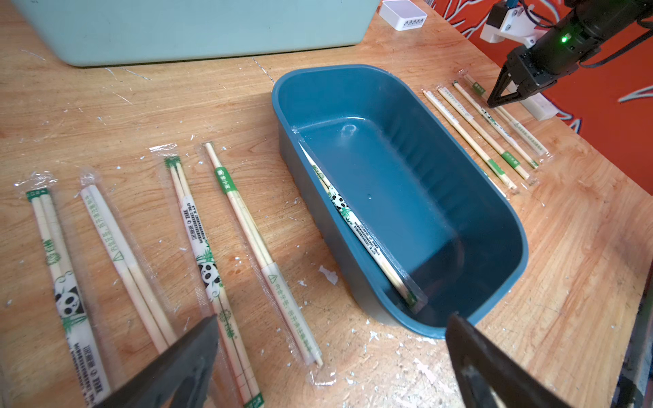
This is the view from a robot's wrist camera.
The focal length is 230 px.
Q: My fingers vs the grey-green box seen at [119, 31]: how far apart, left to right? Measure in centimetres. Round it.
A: left: 20
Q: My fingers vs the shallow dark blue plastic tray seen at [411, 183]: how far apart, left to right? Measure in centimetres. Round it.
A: right: 10
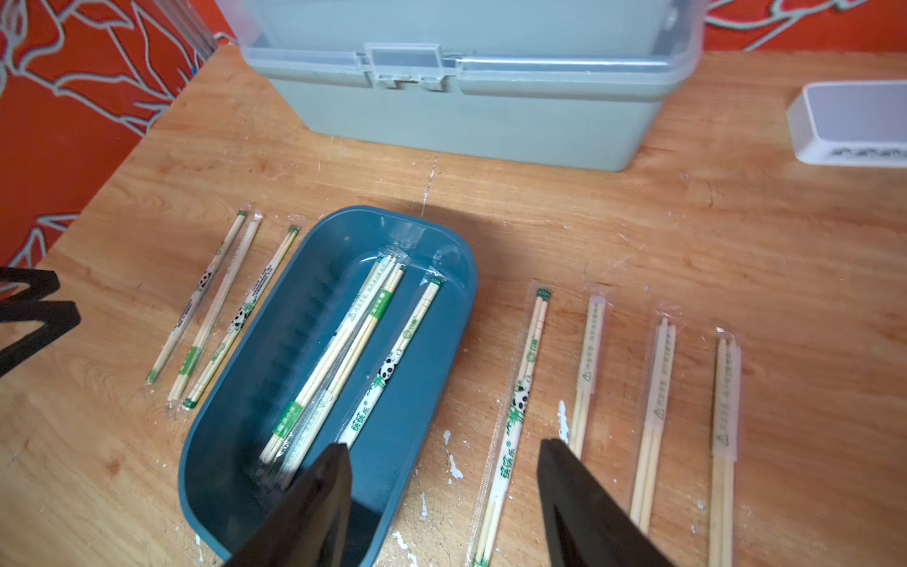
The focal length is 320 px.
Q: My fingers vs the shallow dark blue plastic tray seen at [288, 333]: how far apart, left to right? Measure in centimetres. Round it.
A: left: 14
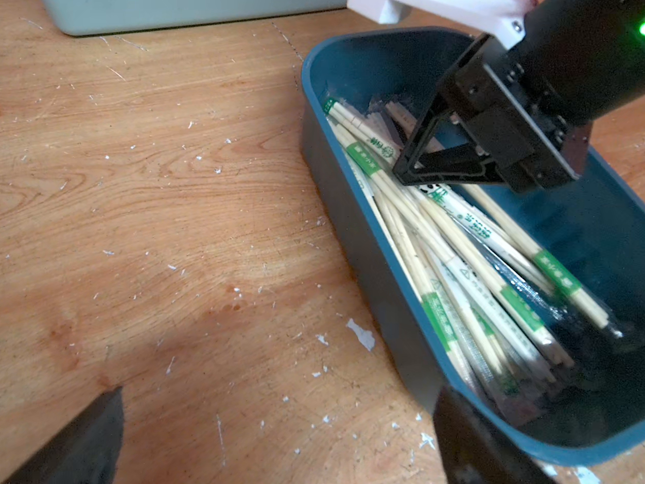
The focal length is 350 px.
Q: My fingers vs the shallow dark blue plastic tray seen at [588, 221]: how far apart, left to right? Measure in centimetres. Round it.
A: right: 20
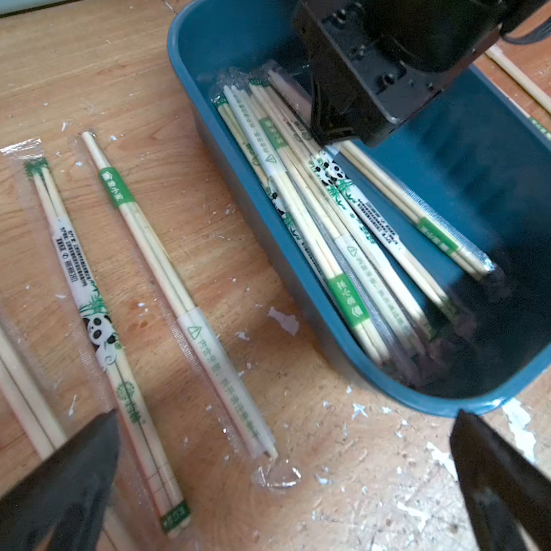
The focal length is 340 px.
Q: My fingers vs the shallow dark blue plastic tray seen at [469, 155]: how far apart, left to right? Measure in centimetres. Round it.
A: right: 12
